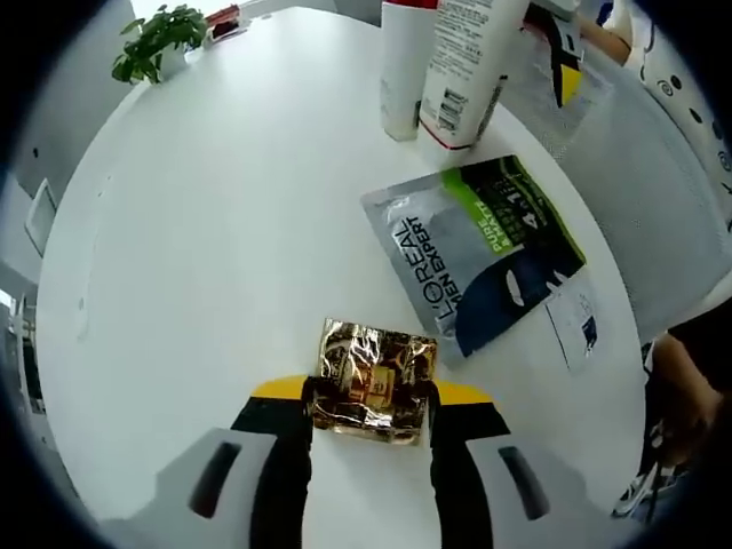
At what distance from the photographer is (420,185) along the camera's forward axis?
16.1 cm

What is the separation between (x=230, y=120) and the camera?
0.203 meters

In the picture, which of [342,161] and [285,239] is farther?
[342,161]

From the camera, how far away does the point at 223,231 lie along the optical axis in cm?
15.2

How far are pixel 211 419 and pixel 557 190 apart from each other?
33.7 centimetres

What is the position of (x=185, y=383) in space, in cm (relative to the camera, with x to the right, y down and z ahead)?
(-12.6, 7.5, 11.6)

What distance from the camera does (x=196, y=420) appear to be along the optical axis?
0.107 meters

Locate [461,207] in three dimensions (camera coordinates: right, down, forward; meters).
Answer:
(0.062, -0.046, 0.154)

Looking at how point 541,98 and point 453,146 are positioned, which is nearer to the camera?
point 453,146

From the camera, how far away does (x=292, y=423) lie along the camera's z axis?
0.068m

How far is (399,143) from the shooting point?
0.180m

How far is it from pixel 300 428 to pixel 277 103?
29.4 cm

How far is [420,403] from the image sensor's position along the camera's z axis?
0.111 m

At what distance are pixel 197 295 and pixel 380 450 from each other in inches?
6.02

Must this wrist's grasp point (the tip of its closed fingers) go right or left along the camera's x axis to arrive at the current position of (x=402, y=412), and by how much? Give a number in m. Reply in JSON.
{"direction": "right", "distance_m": 0.018}

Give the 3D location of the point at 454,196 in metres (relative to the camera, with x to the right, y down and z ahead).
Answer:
(0.059, -0.055, 0.157)

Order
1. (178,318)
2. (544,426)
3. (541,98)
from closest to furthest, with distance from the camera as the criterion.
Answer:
(544,426)
(178,318)
(541,98)

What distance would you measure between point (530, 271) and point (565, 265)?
0.043 metres

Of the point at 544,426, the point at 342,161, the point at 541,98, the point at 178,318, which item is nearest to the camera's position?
the point at 544,426

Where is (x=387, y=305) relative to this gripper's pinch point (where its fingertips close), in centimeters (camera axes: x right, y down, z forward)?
(1.1, -3.2, 1.1)

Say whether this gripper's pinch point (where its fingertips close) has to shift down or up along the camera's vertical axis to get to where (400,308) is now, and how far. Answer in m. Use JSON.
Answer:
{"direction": "up", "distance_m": 0.031}

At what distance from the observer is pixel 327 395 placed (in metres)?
0.114

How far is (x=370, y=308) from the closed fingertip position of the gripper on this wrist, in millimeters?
33

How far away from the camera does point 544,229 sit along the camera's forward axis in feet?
0.499

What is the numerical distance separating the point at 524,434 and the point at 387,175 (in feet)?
0.671

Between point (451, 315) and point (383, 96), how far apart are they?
16.8cm
